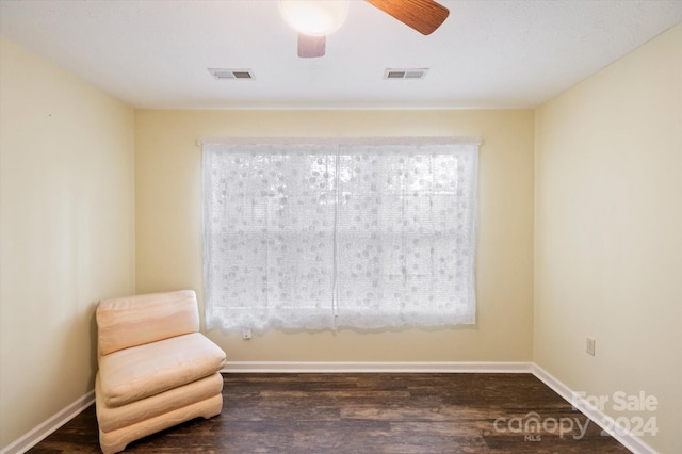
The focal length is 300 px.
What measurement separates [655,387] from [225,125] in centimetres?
364

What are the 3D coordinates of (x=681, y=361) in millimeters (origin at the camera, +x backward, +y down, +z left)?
(-1641, 727, -1837)

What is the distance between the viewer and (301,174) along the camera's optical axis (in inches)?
111

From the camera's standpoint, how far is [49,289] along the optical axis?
81.8 inches

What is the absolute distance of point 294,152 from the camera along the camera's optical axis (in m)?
2.81

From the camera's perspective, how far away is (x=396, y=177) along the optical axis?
2.80 m

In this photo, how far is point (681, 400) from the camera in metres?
1.64

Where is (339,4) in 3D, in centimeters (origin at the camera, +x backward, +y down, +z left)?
(-105, -76, 1)

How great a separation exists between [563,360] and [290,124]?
311 cm

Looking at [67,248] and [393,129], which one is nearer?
[67,248]

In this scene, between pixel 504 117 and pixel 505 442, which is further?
pixel 504 117

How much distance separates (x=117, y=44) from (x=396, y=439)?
301cm

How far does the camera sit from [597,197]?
216cm

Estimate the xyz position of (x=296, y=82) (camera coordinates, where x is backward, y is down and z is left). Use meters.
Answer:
(-2.33, -1.11, 0.34)

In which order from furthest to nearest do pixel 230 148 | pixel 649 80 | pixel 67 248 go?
1. pixel 230 148
2. pixel 67 248
3. pixel 649 80

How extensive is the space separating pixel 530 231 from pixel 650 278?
110 centimetres

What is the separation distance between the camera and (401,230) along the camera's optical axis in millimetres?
2818

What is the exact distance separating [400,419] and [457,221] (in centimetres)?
170

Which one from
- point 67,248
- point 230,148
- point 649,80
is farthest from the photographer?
point 230,148

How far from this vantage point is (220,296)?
2.85 meters

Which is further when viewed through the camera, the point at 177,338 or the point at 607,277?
the point at 177,338

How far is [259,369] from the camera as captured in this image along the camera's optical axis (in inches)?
113

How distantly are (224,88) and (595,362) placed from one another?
11.4ft
